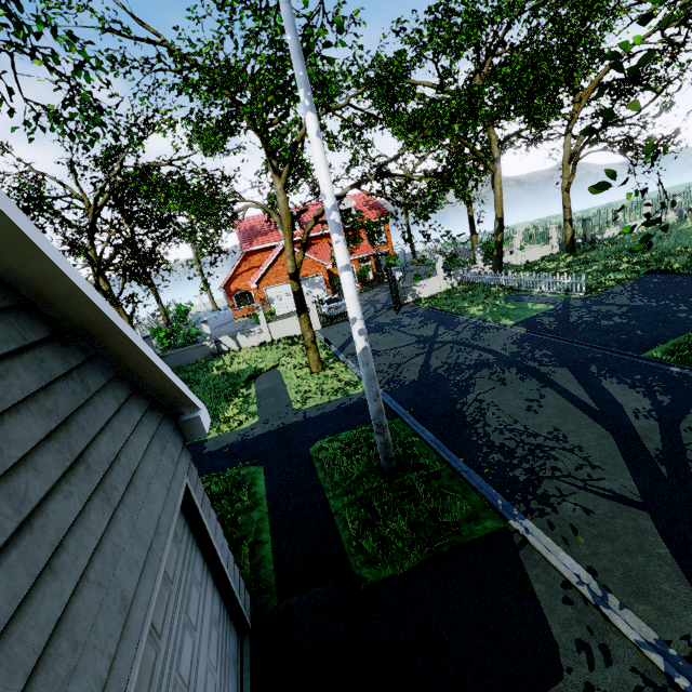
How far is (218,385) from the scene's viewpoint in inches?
613

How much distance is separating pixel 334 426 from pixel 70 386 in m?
8.24

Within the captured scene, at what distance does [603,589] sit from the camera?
15.4 feet

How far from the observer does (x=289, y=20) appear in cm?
530

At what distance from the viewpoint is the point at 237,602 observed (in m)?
4.56

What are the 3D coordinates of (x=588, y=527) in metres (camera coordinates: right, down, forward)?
(3.91, 2.92, 5.57)

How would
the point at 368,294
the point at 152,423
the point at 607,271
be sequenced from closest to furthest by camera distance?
the point at 152,423
the point at 607,271
the point at 368,294

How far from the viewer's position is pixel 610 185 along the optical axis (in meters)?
4.12

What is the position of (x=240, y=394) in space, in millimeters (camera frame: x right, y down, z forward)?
(-4228, 1929, 13875)

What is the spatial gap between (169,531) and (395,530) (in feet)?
14.1

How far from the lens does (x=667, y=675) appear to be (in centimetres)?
376

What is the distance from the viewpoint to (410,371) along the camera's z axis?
42.7ft

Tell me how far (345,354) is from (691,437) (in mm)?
12158

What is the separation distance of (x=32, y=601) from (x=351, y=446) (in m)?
7.79

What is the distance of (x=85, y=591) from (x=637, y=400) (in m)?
10.6

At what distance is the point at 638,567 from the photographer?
191 inches

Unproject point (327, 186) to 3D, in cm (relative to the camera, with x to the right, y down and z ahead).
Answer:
(-33, -275, 598)

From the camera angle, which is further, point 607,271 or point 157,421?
point 607,271

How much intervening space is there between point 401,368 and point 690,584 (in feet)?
31.3

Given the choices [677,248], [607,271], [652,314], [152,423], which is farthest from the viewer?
[677,248]

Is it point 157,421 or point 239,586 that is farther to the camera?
point 239,586

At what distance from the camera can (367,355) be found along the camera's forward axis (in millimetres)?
6863
